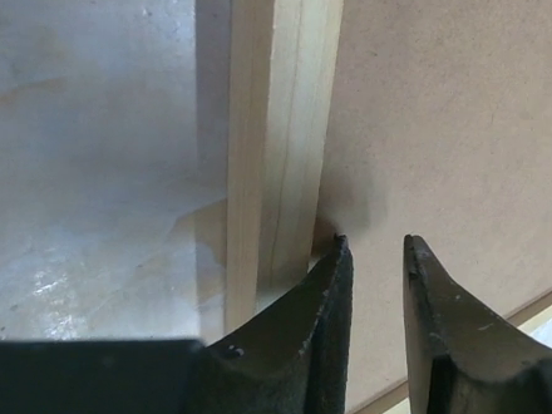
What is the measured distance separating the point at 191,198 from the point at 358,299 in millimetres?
74

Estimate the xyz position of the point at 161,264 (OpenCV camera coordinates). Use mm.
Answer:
(-25, 13, 132)

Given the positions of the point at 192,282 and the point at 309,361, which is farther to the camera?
the point at 192,282

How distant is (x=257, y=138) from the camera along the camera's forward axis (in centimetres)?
11.5

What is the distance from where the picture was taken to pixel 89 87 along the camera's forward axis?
100 mm

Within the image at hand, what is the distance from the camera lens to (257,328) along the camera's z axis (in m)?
0.09

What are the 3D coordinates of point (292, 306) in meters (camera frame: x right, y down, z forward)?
(0.003, 0.017, 0.096)

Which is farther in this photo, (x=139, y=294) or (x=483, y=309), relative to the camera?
(x=139, y=294)

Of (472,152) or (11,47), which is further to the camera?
(472,152)

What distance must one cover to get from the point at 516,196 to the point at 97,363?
19.0 cm

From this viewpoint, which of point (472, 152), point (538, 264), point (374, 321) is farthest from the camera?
point (538, 264)

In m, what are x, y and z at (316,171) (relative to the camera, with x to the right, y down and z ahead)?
(0.010, -0.008, 0.126)

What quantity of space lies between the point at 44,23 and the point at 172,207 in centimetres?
4.6

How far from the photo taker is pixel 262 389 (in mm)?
45

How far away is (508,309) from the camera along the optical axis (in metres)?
0.25

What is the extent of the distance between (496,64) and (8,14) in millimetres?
119

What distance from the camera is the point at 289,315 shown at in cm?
9.3

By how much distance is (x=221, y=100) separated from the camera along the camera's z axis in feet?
0.38

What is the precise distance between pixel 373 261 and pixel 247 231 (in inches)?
2.12

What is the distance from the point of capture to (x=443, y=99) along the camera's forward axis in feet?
0.47

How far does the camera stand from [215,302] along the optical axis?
0.15 m

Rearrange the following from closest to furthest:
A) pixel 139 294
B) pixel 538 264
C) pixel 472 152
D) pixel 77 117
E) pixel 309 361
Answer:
1. pixel 309 361
2. pixel 77 117
3. pixel 139 294
4. pixel 472 152
5. pixel 538 264
